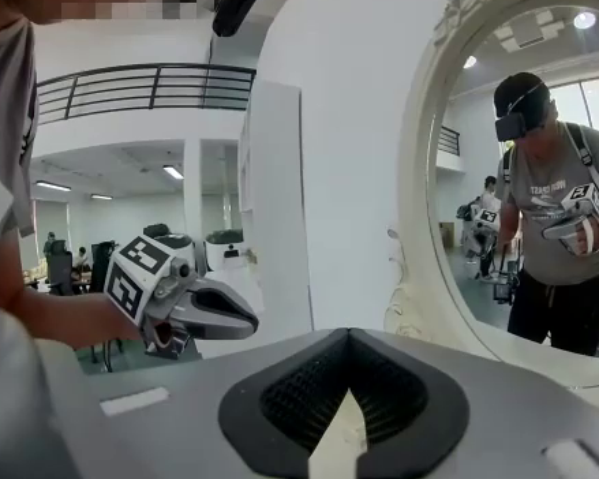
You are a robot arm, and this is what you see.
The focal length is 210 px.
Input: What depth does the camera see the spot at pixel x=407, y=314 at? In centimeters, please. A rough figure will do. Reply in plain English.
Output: Approximately 39 centimetres.
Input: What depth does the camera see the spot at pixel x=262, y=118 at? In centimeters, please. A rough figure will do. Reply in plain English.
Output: Approximately 96 centimetres.
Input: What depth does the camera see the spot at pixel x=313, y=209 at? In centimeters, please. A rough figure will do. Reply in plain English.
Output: Approximately 95 centimetres.
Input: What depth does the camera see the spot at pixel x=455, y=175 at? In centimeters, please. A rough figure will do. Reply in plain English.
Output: Approximately 27 centimetres.
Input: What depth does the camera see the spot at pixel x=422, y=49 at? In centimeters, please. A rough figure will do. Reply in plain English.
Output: Approximately 27 centimetres.
